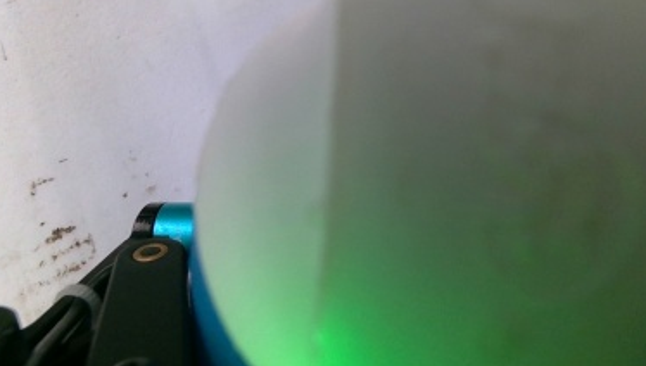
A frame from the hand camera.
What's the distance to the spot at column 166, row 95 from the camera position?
9.2 in

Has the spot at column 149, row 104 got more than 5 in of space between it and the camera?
Yes

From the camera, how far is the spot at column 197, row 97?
9.2 in

